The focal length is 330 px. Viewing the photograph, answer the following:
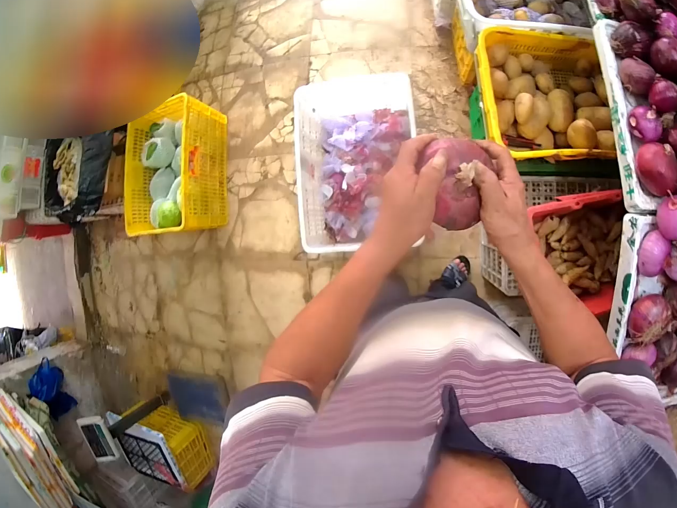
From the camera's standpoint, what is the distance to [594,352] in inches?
12.31

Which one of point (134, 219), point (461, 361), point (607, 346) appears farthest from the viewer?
point (134, 219)

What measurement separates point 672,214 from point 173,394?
2.37 m

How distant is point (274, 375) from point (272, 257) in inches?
44.79

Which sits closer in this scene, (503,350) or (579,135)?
(503,350)

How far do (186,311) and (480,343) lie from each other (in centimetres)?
171.0

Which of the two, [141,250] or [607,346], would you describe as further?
[141,250]

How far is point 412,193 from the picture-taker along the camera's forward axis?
1.133ft

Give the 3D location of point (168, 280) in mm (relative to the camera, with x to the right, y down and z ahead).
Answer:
(-982, 158, 1688)

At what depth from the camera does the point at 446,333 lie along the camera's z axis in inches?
13.18

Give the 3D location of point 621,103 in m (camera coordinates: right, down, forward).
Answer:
(0.552, -0.302, 0.409)

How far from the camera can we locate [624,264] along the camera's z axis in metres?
0.45

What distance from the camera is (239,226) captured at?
1.51m

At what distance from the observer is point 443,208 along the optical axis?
0.38 metres

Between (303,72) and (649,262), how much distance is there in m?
1.51

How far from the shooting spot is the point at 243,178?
1501mm

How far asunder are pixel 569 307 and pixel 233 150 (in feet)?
5.04

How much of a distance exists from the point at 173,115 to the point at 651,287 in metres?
1.91

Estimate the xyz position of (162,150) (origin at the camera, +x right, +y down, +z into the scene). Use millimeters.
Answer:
(-864, -473, 1341)

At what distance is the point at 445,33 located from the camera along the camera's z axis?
3.893 ft

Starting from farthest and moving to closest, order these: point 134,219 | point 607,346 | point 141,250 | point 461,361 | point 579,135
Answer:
point 141,250 > point 134,219 > point 579,135 > point 607,346 > point 461,361

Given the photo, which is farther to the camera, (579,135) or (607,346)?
(579,135)

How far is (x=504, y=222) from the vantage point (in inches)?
13.12
